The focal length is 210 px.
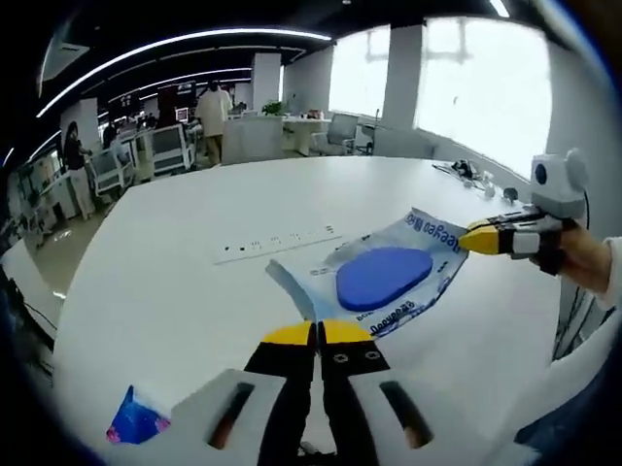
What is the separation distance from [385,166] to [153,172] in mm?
2393

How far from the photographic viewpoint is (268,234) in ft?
1.427

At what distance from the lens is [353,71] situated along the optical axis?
118.73 inches

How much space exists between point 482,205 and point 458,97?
187.8 cm

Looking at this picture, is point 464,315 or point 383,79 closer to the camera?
point 464,315

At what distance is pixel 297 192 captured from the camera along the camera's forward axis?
61.5 cm

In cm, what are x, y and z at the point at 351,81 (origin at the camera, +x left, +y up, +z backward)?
(-63.7, 288.0, -315.9)

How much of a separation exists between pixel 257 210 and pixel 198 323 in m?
0.331

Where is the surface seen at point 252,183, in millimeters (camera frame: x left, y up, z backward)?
(225, 161, -661)

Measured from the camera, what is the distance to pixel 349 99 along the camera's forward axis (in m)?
3.378

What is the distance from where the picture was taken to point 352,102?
3345mm

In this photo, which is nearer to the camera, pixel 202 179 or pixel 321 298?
pixel 321 298

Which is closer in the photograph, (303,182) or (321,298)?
(321,298)

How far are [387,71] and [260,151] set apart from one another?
8.262 ft

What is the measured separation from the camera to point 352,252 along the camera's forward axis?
0.213 metres

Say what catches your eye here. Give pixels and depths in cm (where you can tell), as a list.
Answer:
- clear plastic bag [384, 275]
- flat white power strip [277, 244]: 40.9 cm
- white table [175, 291]: 27.8 cm

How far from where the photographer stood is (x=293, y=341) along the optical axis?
87mm

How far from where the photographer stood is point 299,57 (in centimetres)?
447.7
